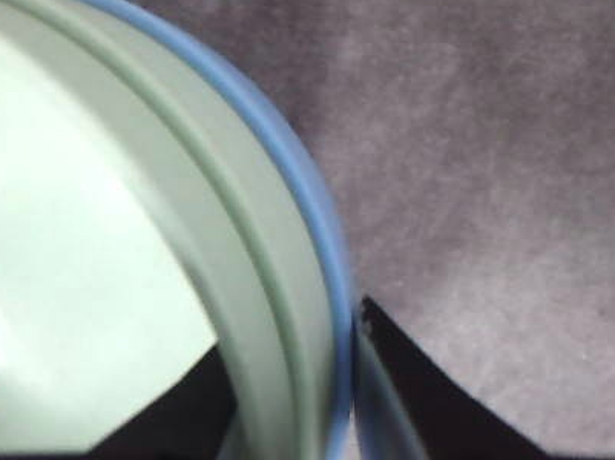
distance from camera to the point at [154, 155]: 8.7 cm.
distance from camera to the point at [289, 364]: 10.1 cm.
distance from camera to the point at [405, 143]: 16.7 cm.
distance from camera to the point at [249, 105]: 12.0 cm.
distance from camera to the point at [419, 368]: 10.4 cm.
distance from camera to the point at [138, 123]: 8.9 cm.
